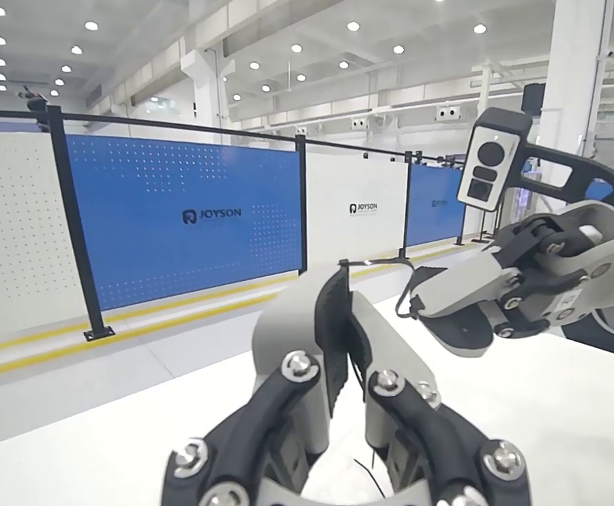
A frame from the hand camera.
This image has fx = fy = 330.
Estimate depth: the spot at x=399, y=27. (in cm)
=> ~467.9 centimeters
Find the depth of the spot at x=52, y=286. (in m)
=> ~1.792 meters
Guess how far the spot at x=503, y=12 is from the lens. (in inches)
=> ~165.9 inches
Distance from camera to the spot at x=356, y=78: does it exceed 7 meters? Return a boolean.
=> false
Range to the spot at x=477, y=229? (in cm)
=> ~435.5 centimeters
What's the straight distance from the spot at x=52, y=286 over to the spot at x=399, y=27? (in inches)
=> ~200.7 inches
